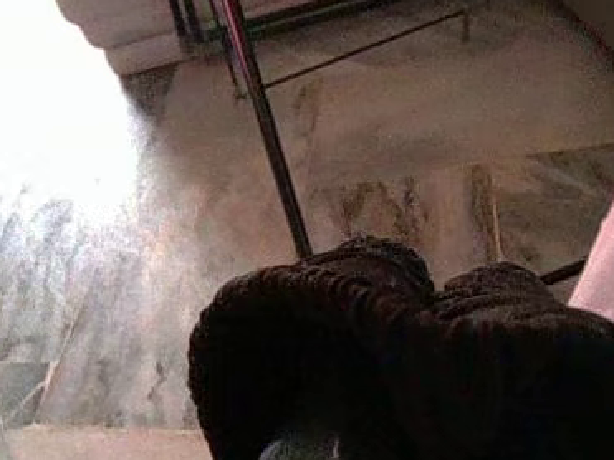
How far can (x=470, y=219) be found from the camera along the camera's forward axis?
3.086 ft

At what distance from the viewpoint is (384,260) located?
67 mm

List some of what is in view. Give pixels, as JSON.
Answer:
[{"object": "dark knitted cloth", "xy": [417, 369]}]

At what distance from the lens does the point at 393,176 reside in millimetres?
1016

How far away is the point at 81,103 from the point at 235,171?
35.2 cm

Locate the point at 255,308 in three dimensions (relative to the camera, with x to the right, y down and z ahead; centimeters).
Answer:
(-0.5, 0.8, 6.7)

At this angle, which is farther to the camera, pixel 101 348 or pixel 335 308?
pixel 101 348

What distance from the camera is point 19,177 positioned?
44.13 inches

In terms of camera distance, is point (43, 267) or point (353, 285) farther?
point (43, 267)

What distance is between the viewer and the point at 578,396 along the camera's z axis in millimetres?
64

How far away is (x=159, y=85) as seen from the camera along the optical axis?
4.062 feet

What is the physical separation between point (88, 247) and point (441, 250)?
502 mm

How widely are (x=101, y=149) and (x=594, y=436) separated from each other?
114.5 centimetres

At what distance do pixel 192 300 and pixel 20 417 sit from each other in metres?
0.248

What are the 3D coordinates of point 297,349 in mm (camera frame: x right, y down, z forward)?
(-1, 12, 68)

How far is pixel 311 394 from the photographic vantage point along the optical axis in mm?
66

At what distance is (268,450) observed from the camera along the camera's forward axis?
66 mm

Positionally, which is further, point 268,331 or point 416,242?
point 416,242
